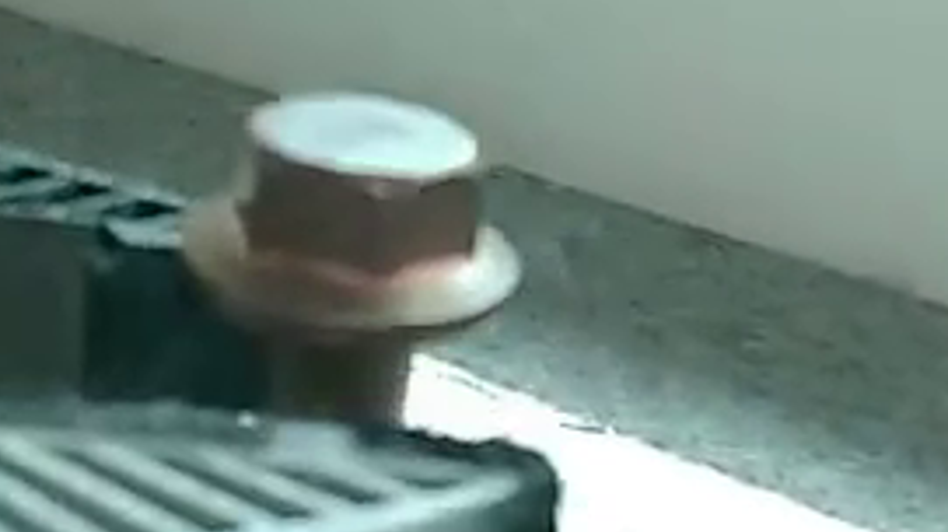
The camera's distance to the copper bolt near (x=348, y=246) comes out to 10 centimetres.
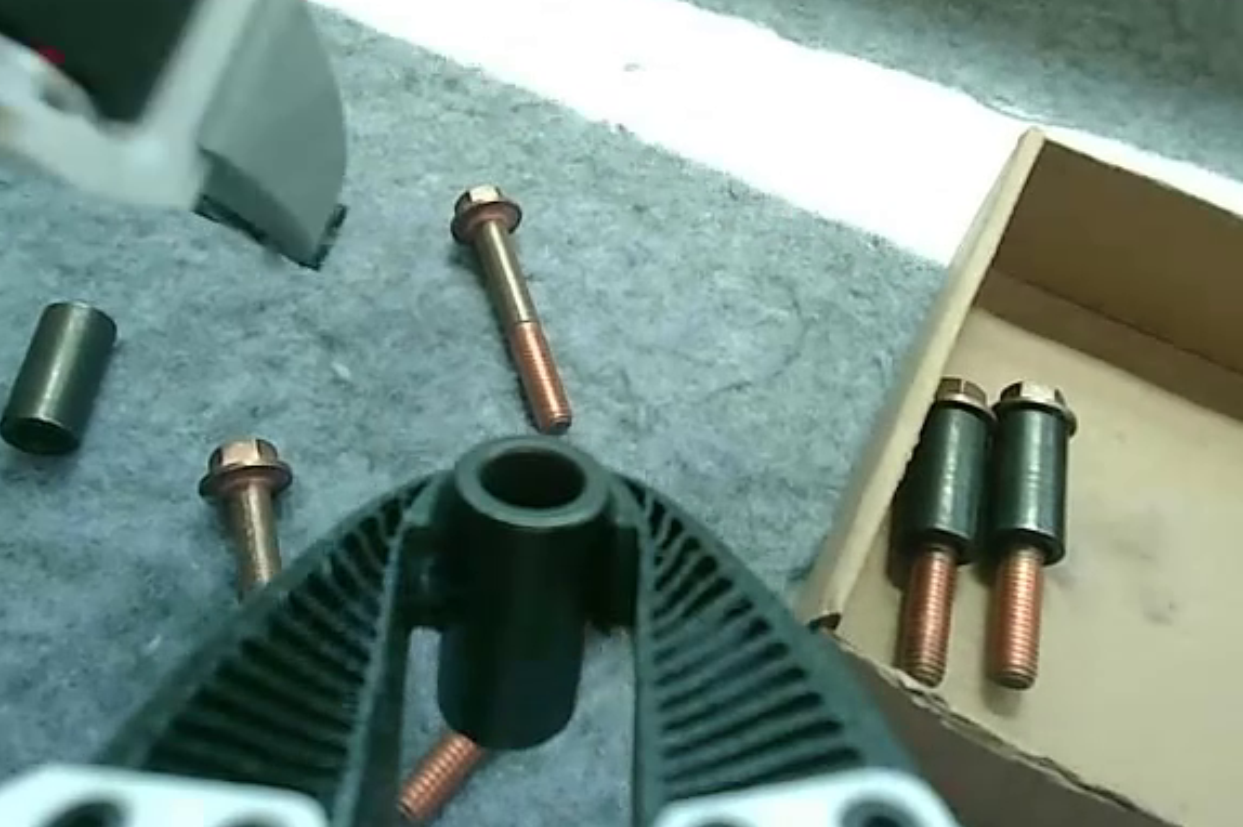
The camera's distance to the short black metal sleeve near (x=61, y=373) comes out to 23 centimetres.
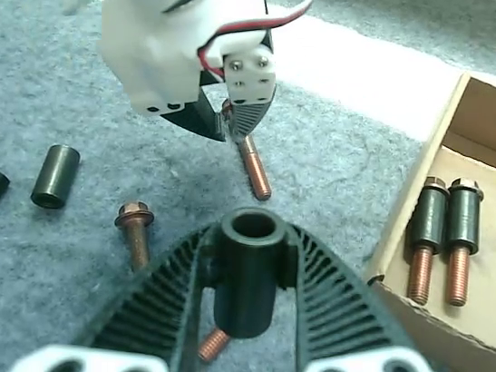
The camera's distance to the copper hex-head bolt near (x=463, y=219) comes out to 23 centimetres.
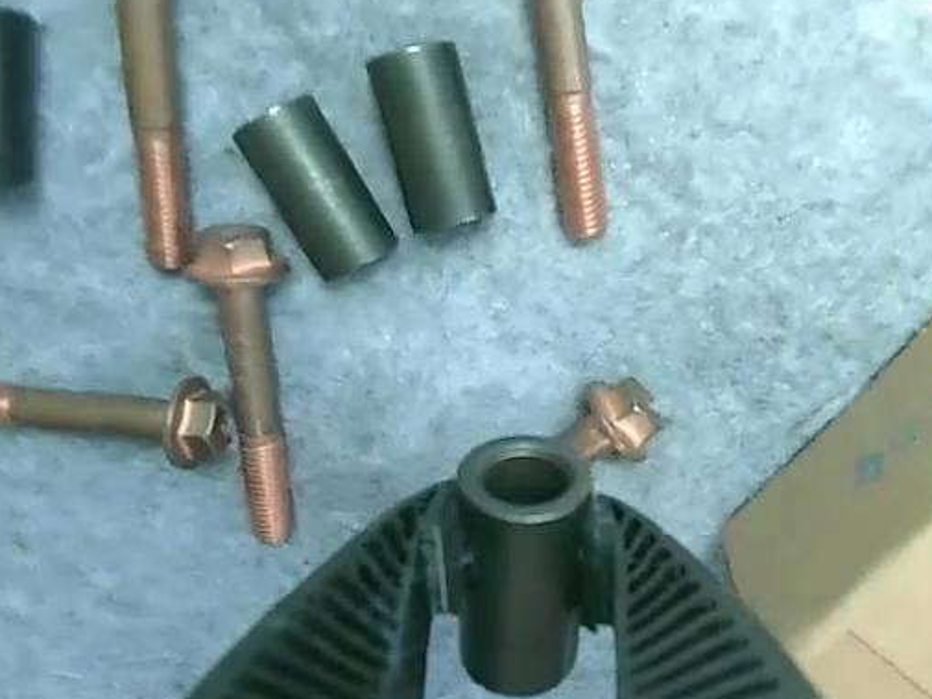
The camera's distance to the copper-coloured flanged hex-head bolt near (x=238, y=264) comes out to 17 centimetres.
